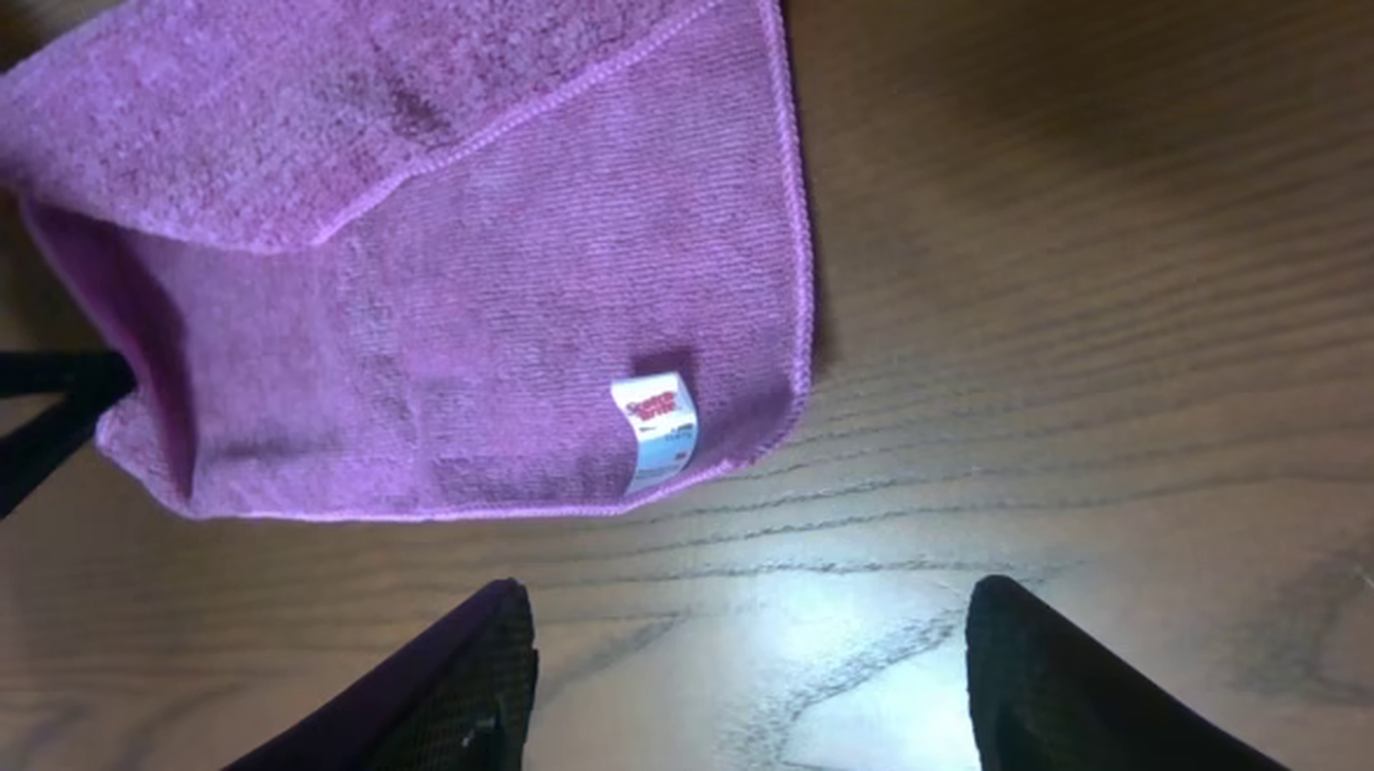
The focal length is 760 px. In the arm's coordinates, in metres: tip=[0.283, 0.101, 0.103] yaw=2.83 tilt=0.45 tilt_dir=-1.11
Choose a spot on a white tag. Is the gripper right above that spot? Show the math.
White tag: at (650, 398)
Going straight down, the gripper lands at: (883, 445)
Offset right in the image ≈ -0.068 m
Offset up in the image ≈ 0.010 m
Image right, in the arm's axes = (cos(yaw), sin(yaw)) = (cos(2.83), sin(2.83)) = (-0.952, 0.307)
Image up, in the arm's axes = (-sin(yaw), cos(yaw)) = (-0.307, -0.952)
Move = offset right × image right + offset up × image up = -0.068 × (-0.952, 0.307) + 0.010 × (-0.307, -0.952) = (0.062, -0.030) m
Target = tip + move = (0.283, 0.101) + (0.062, -0.030) = (0.345, 0.071) m
Distance to move = √(0.062² + (-0.030)²) = 0.069 m
Lined up (within 0.02 m)? 0.069 ≥ 0.02, so no
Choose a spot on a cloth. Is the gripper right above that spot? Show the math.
Cloth: at (403, 169)
Going straight down, the gripper lands at: (883, 445)
Offset right in the image ≈ -0.150 m
Offset up in the image ≈ 0.079 m
Image right, in the arm's axes = (cos(yaw), sin(yaw)) = (cos(2.83), sin(2.83)) = (-0.952, 0.307)
Image up, in the arm's axes = (-sin(yaw), cos(yaw)) = (-0.307, -0.952)
Move = offset right × image right + offset up × image up = -0.150 × (-0.952, 0.307) + 0.079 × (-0.307, -0.952) = (0.119, -0.121) m
Target = tip + move = (0.283, 0.101) + (0.119, -0.121) = (0.402, -0.020) m
Distance to move = √(0.119² + (-0.121)²) = 0.170 m
Lined up (within 0.02 m)? 0.170 ≥ 0.02, so no
